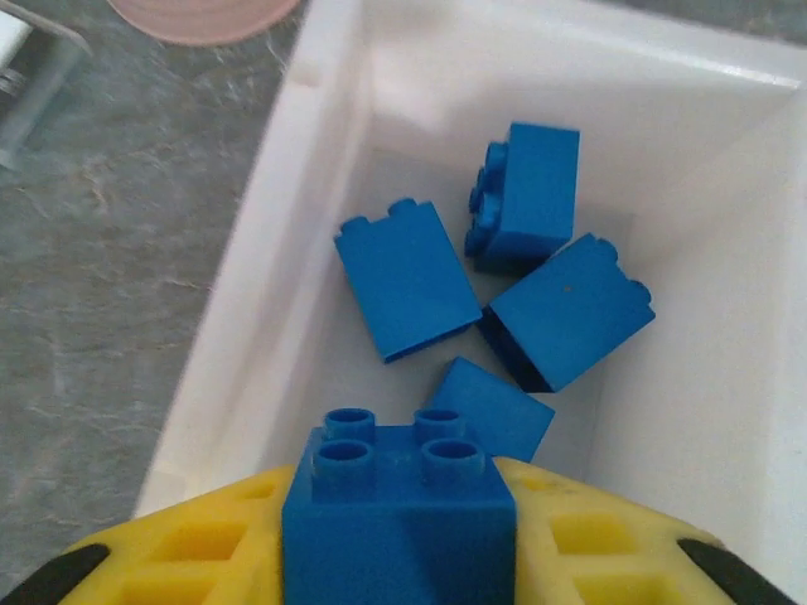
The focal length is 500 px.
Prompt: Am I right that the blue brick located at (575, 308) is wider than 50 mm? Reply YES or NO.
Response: NO

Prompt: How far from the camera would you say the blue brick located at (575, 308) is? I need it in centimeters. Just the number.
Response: 14.2

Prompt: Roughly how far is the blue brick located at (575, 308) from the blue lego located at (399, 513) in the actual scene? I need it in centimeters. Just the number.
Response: 9.6

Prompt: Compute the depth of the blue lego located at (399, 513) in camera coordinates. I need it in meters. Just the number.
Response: 0.065

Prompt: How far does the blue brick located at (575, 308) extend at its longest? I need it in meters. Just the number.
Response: 0.044

